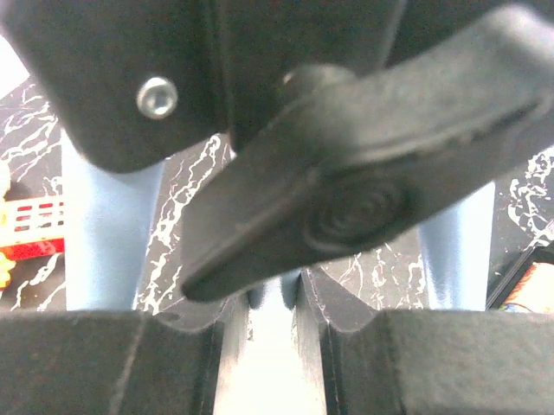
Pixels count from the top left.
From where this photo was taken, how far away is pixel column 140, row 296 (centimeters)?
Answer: 38.1
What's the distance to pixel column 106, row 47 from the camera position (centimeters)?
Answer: 5.2
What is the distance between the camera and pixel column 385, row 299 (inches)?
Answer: 15.0
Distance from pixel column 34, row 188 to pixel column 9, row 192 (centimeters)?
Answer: 3.2
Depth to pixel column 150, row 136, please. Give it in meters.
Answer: 0.064
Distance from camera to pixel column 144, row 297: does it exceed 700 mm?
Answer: no
